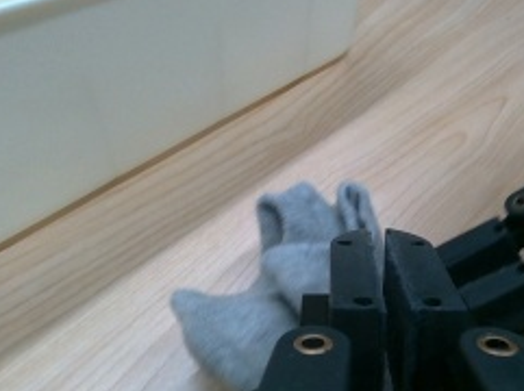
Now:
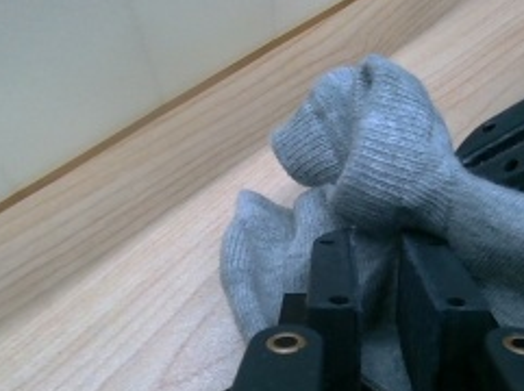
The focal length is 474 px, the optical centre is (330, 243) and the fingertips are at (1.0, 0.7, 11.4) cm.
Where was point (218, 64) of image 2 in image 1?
[170, 141]
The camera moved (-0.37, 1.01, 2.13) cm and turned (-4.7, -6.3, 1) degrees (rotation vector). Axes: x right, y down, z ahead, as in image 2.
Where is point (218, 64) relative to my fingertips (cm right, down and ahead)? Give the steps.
Same point in image 1: (170, 141)
Lens distortion: small
Without the rotation = (170, 141) rotated by (4.7, 6.3, -1) degrees = (222, 106)
Shift in y = 106 - 64 = 42 px
Pixels from centre = 106 - 243 = -137 px
Depth = (focal length × move down - pixels from centre × move ahead) / shift = (474 × 1.01 - (-137) × 2.13) / 42 = (478.74 - (-291.81)) / 42 = 770.55 / 42 = 18.3 cm
Right of the camera = (x - centre x) × depth / focal length = (218 - 330) × 18.3 / 474 = -4.3 cm
Down from the camera = (y - centre y) × depth / focal length = (64 - 243) × 18.3 / 474 = -6.9 cm
From the fingertips = (right, down, depth) - fingertips = (-4.3, -6.9, 18.3) - (1.0, 0.7, 11.4) = (-5.3, -7.6, 6.9) cm
Is that point where the fingertips would close? no
